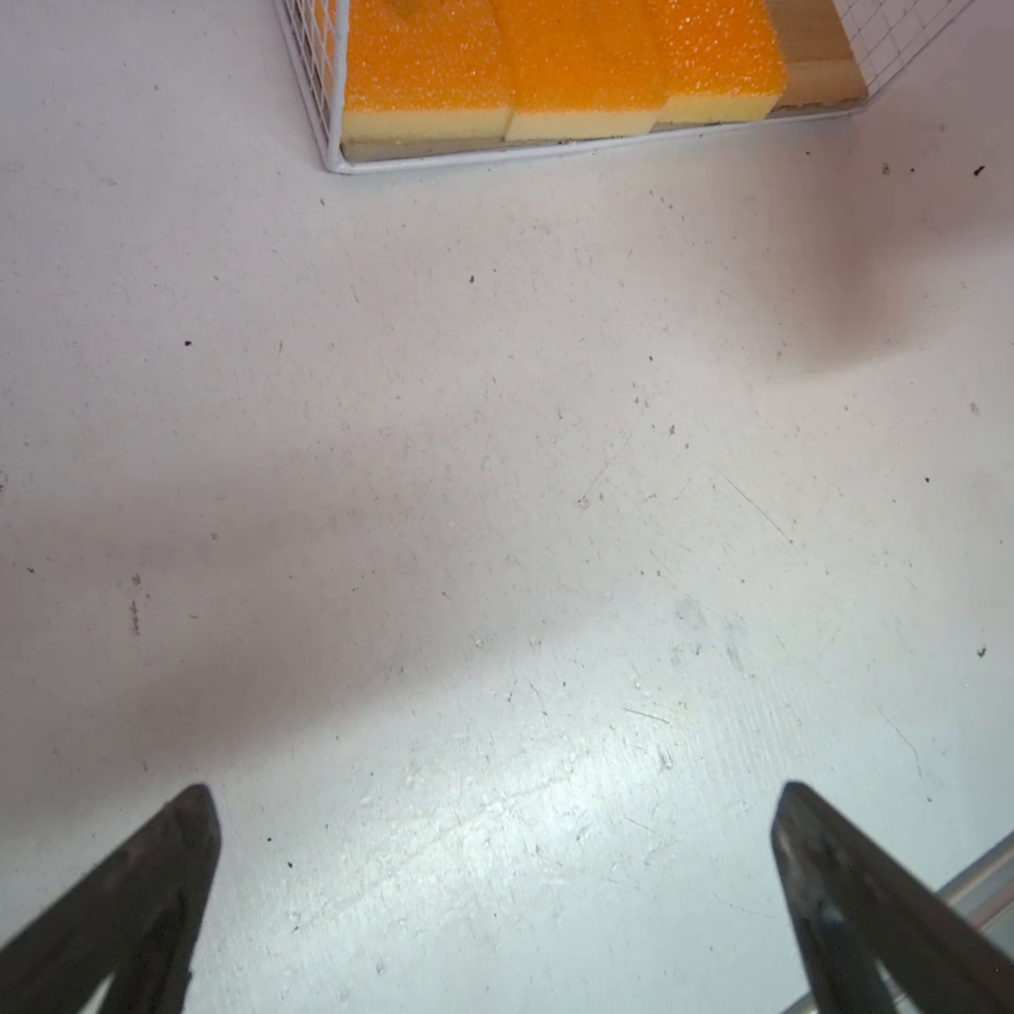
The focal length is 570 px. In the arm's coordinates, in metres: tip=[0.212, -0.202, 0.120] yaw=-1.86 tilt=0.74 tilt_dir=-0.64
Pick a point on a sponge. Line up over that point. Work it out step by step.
Sponge: pixel (717, 36)
Spot straight below the gripper: (392, 724)
Offset right in the image ~ 0.127 m
Offset up in the image ~ 0.270 m
Image right, in the arm's axes = (cos(yaw), sin(yaw)) = (cos(-1.86), sin(-1.86)) = (-0.285, -0.958)
Image up, in the arm's axes = (-sin(yaw), cos(yaw)) = (0.958, -0.285)
Move = offset right * image right + offset up * image up = 0.127 * (-0.285, -0.958) + 0.270 * (0.958, -0.285) = (0.222, -0.199) m
Goal = tip + move = (0.212, -0.202) + (0.222, -0.199) = (0.434, -0.401) m
Distance to move = sqrt(0.222**2 + (-0.199)**2) = 0.298 m
Lined up before the move (within 0.02 m)? 0.298 >= 0.02, so no
